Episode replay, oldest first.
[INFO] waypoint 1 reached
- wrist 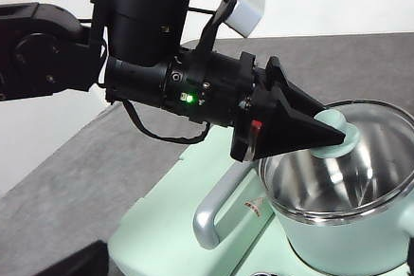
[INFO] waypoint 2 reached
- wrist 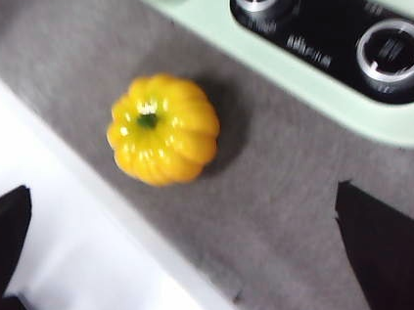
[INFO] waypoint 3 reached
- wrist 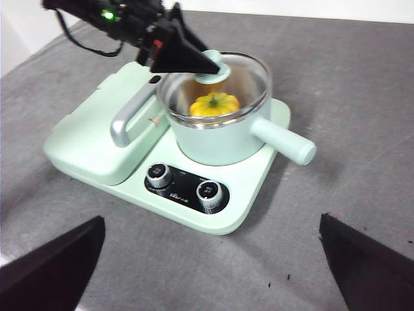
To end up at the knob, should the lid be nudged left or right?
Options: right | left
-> left
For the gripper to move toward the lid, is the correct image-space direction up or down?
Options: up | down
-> up
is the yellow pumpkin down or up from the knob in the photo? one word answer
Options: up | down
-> up
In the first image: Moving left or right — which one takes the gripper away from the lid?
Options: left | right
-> left
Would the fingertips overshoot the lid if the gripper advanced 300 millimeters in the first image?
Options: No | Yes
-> Yes
